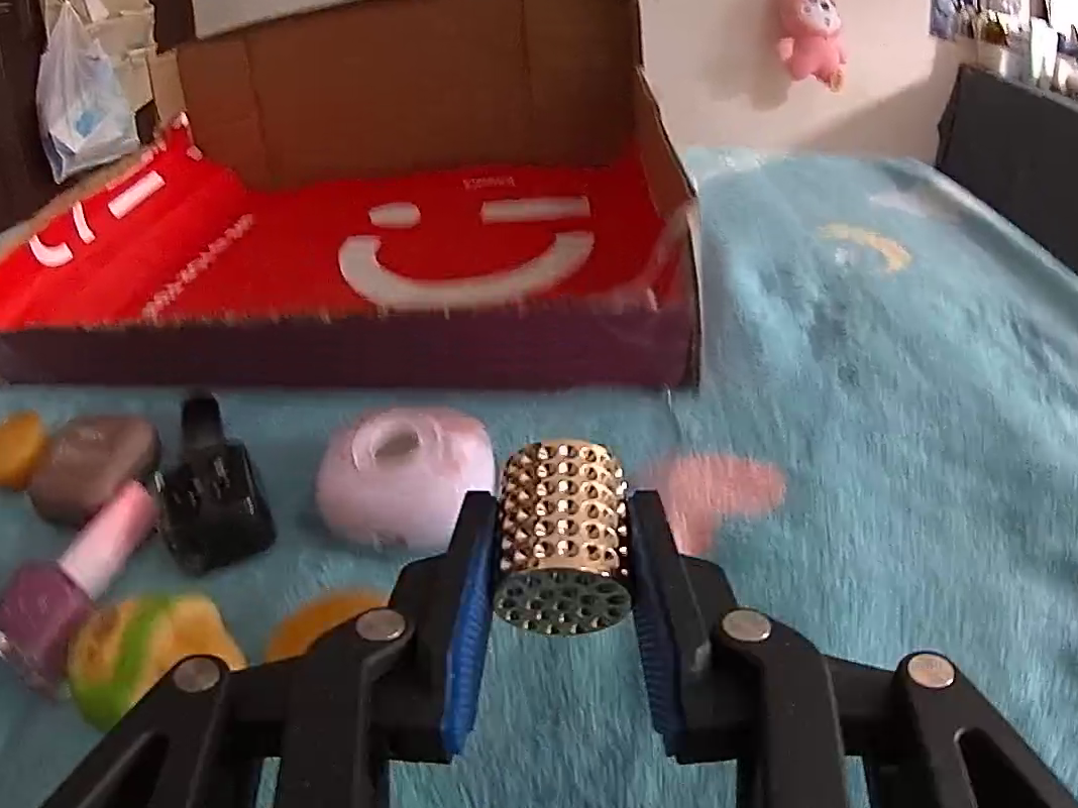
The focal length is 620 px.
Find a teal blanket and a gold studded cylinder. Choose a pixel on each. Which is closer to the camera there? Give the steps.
Teal blanket: at (924, 443), depth ≈ 18.6 cm
Gold studded cylinder: at (565, 534), depth ≈ 10.2 cm
Compare the depths: 10.2 < 18.6
Closer to the camera: gold studded cylinder
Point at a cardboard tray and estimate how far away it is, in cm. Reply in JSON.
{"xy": [509, 70], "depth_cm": 39.0}
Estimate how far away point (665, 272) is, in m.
0.184
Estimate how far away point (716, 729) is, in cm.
6.1
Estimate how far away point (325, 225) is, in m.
0.364
